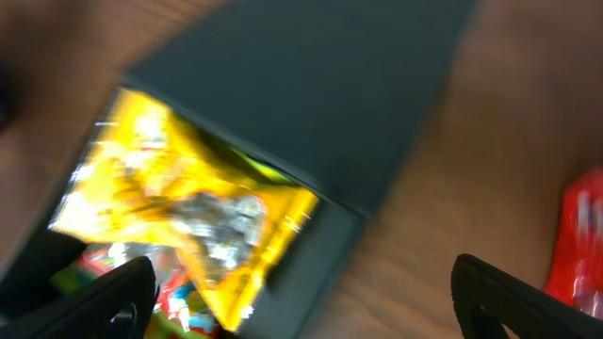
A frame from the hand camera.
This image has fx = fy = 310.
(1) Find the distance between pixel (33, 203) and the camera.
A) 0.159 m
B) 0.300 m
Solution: B) 0.300 m
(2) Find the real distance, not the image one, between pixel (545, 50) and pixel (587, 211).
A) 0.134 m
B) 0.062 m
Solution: A) 0.134 m
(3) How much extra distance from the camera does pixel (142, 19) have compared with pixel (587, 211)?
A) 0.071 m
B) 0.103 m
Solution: B) 0.103 m
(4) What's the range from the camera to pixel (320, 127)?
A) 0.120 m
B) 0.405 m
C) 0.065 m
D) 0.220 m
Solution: D) 0.220 m
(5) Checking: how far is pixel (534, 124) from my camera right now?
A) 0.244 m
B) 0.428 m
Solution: A) 0.244 m
